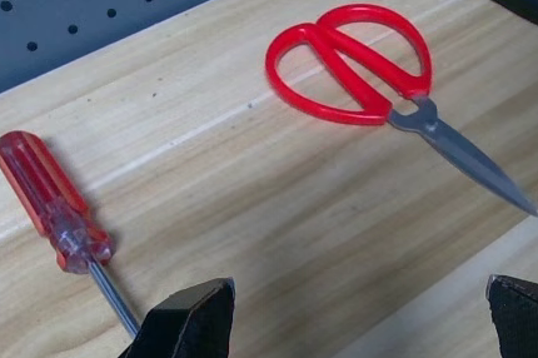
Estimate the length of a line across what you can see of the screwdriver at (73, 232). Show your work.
Physical size ≈ 1.8 cm
Opposite edges: (53, 246), (91, 220)
Size in the image = √((91 − 53)² + (246 − 220)²) = 46 px
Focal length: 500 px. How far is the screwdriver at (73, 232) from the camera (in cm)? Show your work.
Depth = focal length × physical size ÷ size in the image = 500 × 1.8 ÷ 46 = 19.6 cm
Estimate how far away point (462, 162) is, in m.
0.226
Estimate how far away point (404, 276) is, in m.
0.201
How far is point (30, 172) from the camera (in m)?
0.223
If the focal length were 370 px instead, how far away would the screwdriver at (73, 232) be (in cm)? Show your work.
Depth = focal length × physical size ÷ size in the image = 370 × 1.8 ÷ 46 = 14.5 cm
